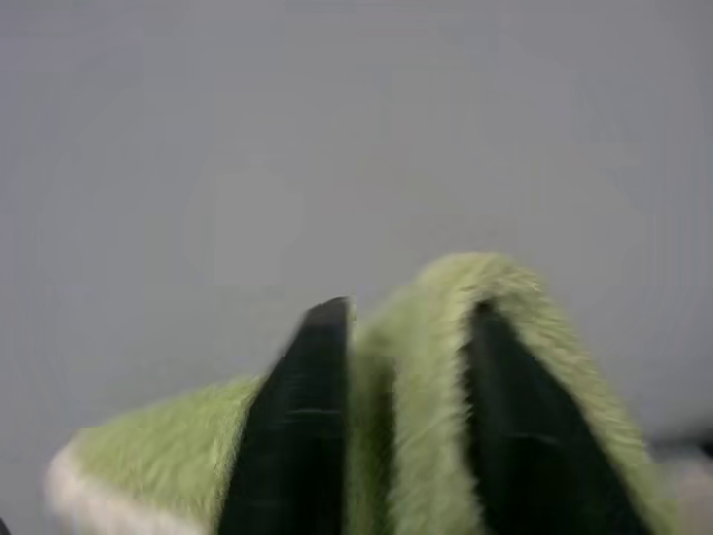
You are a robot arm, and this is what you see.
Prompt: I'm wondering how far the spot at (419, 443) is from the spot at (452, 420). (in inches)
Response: The spot at (419, 443) lies at a distance from the spot at (452, 420) of about 0.3 in.

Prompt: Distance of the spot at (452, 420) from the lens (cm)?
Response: The camera is separated from the spot at (452, 420) by 6.9 cm.

